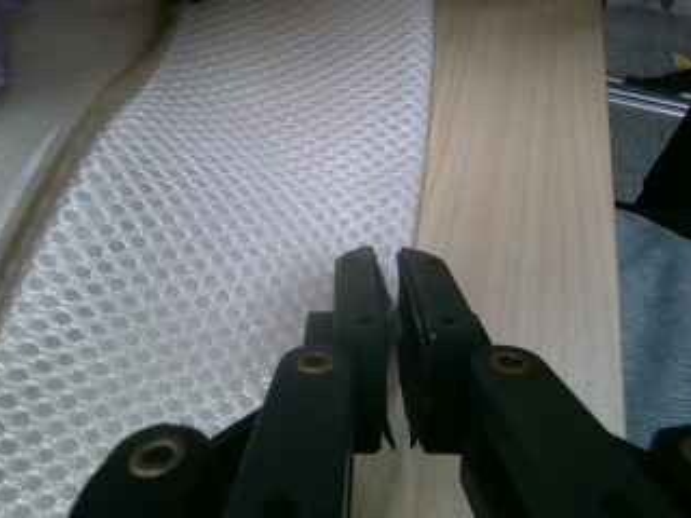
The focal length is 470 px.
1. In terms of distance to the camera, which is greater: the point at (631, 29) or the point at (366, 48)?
The point at (631, 29)
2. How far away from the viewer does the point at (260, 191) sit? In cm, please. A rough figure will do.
12 cm
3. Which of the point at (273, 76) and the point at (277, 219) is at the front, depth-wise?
The point at (277, 219)
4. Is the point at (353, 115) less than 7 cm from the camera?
No
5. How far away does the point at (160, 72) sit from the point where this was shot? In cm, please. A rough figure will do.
16 cm
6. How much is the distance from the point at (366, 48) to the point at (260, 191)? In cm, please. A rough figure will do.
7 cm
